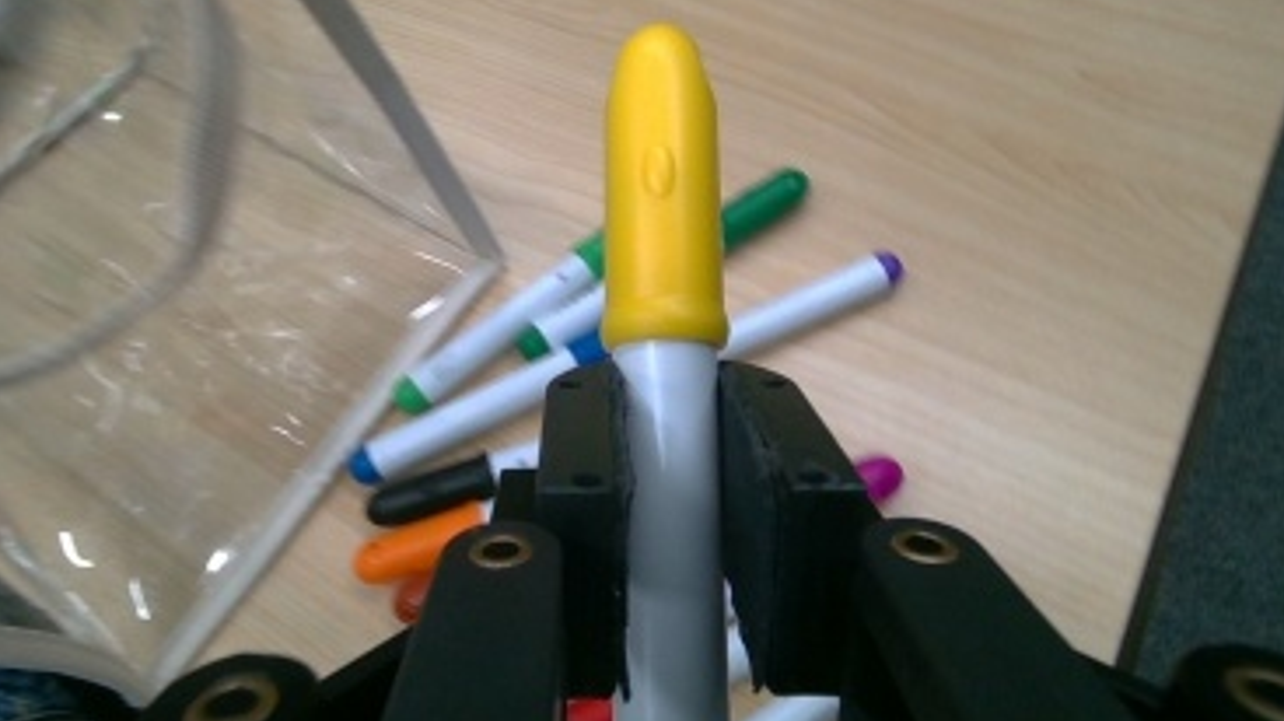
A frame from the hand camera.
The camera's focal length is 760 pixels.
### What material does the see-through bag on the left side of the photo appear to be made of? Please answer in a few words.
Clear, flexible plastic

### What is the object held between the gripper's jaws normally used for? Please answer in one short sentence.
It is normally used for writing, drawing or colouring.

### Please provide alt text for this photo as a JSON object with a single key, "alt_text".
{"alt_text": "A black gripper holds a white marker with a yellow cap above a wood-grain table, on which other coloured markers lie beside a clear plastic bag."}

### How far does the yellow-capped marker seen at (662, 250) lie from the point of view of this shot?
11.8 cm

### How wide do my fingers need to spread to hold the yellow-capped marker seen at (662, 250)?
1.9 cm

